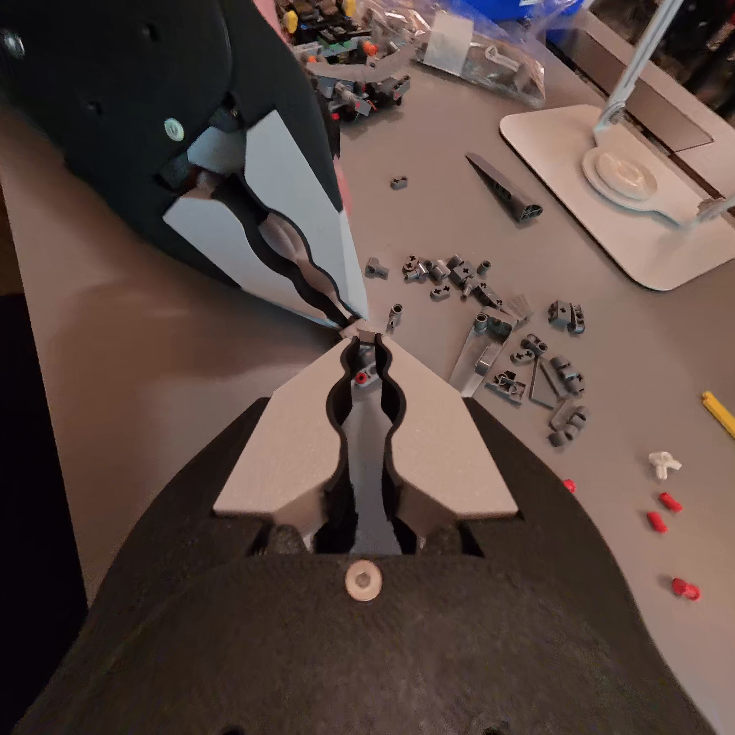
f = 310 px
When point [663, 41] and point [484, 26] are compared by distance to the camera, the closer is point [484, 26].
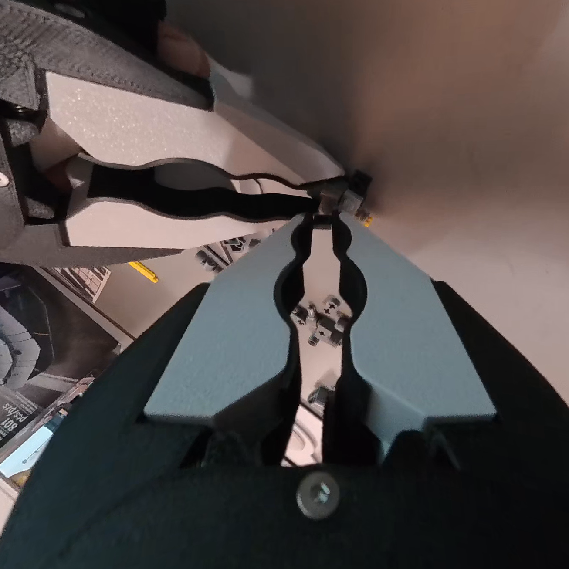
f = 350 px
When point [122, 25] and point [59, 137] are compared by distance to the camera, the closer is point [122, 25].
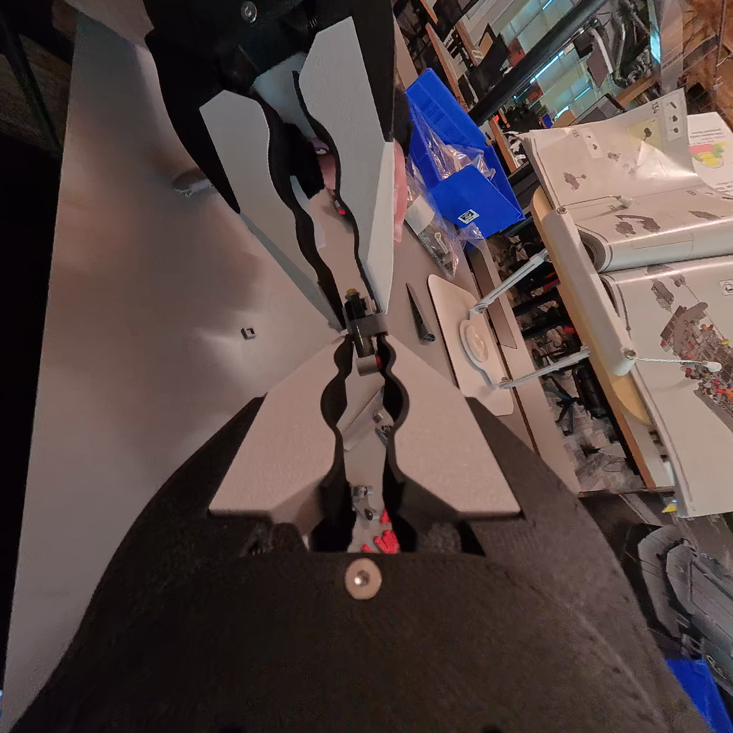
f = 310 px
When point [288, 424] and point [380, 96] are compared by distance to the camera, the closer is point [288, 424].
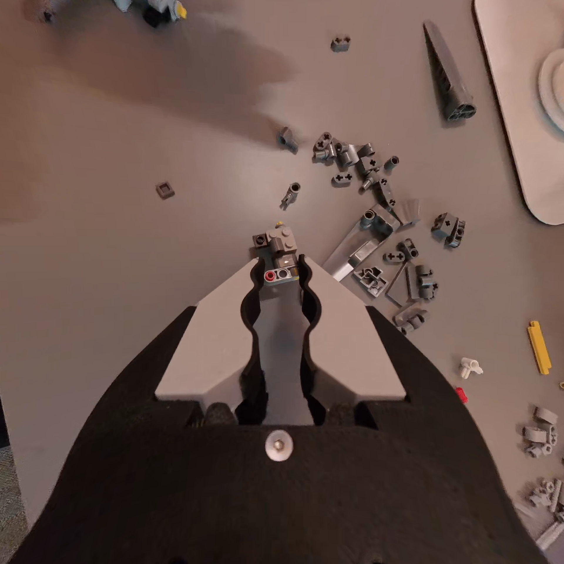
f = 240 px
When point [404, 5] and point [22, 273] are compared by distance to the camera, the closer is point [22, 273].
